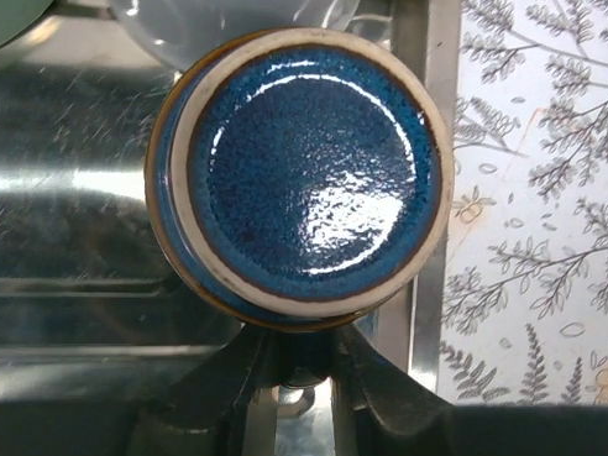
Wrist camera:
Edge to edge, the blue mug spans 5.8 cm.
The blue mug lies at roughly 8.8 cm from the camera.
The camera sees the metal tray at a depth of 15.1 cm.
